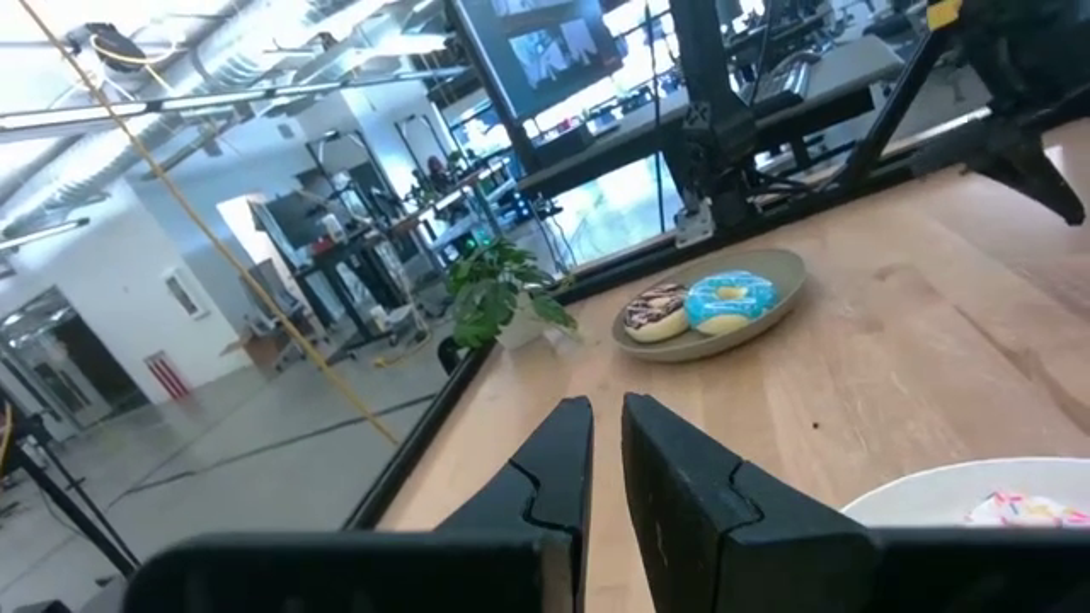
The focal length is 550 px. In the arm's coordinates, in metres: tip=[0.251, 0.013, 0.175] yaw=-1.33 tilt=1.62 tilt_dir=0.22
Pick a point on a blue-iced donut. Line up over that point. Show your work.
Blue-iced donut: at (733, 297)
Going straight down, the gripper lands: below the picture
Offset right in the picture ≈ 0.104 m
Offset up in the picture ≈ 0.379 m
Picture right, in the arm's axes = (cos(yaw), sin(yaw)) = (cos(-1.33), sin(-1.33)) = (0.238, -0.971)
Picture up, in the arm's axes = (-sin(yaw), cos(yaw)) = (0.971, 0.238)
Move = offset right × picture right + offset up × picture up = 0.104 × (0.238, -0.971) + 0.379 × (0.971, 0.238) = (0.393, -0.011) m
New position = tip + move = (0.251, 0.013) + (0.393, -0.011) = (0.644, 0.002) m
Length of the move = √(0.393² + (-0.011)²) = 0.393 m
Already lined up (within 0.02 m)? 0.393 ≥ 0.02, so no
